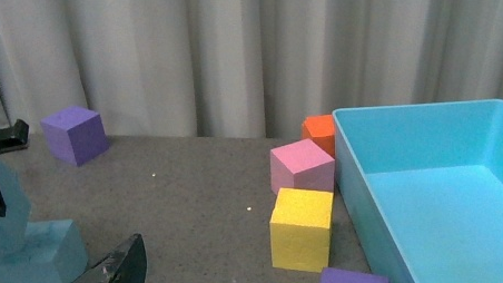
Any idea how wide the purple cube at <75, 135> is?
Approx. 8.0 centimetres
